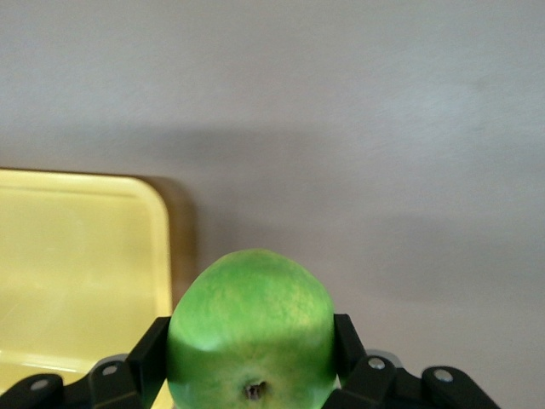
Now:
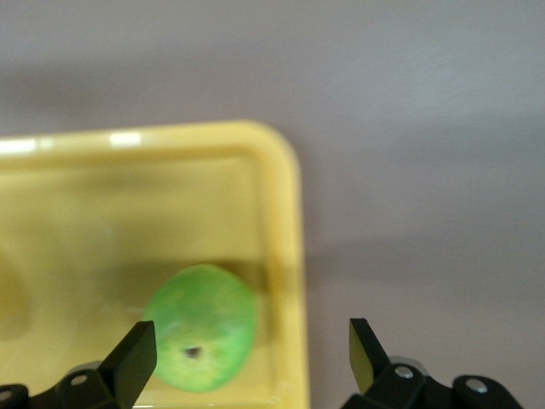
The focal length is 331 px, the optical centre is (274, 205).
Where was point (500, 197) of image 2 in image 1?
[336, 253]
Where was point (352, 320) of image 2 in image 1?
on the gripper
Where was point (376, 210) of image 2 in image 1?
[240, 248]
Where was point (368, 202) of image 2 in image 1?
[234, 242]
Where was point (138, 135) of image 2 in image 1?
[61, 175]
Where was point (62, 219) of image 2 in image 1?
[15, 222]
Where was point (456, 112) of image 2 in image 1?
[302, 184]
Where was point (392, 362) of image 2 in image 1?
on the gripper
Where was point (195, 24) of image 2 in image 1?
[113, 97]
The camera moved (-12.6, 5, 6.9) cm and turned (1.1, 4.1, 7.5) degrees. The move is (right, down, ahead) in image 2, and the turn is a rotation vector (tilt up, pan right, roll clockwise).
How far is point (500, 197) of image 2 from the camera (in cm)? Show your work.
Same point in image 1: (336, 253)
Lens distortion: small
Without the rotation = (336, 253) rotated by (-1.1, -4.1, -7.5) degrees = (318, 252)
Disparity in x = 318 - 500 = -182 px
Pixels from centre = 318 - 274 = 44 px
Depth = (focal length * move right - pixels from centre * move ahead) / disparity = (331 * (-12.6) - 44 * 6.9) / (-182) = (-4170.6 - 303.6) / (-182) = -4474.2 / (-182) = 24.6 cm
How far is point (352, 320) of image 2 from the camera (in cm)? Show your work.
Same point in image 1: it moves with the camera, so can't triangulate
Depth by eye: about 14.4 cm
